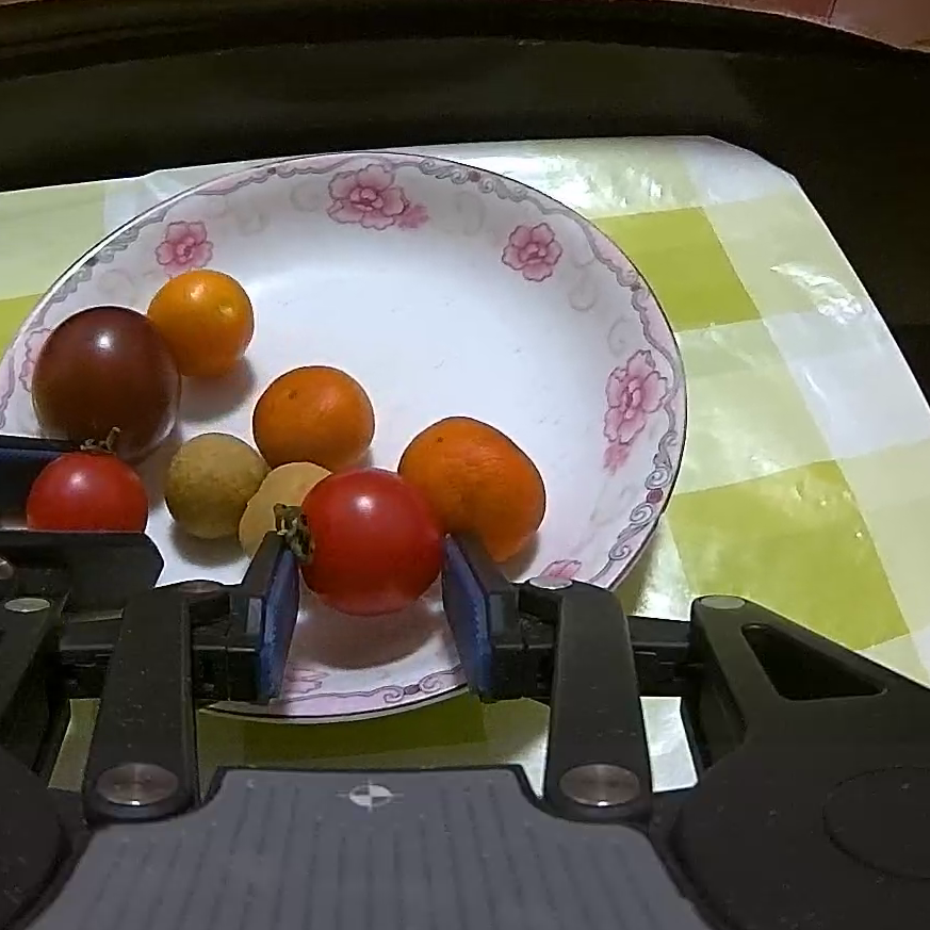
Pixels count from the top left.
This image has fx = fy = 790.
Query: Determine the physical width of the red cherry tomato near (x=372, y=535). Measure in cm.
Result: 2.6
Query: How far away from the viewer does the orange near (x=478, y=483) sit? Measure in cm.
Result: 16.4
Query: The red cherry tomato near (x=372, y=535) to the plate near (x=450, y=286), how far? Measure in cm.
Result: 12.1
Query: Find the distance between the red cherry tomato near (x=372, y=535) and the camera. Measure in cm.
Result: 13.8
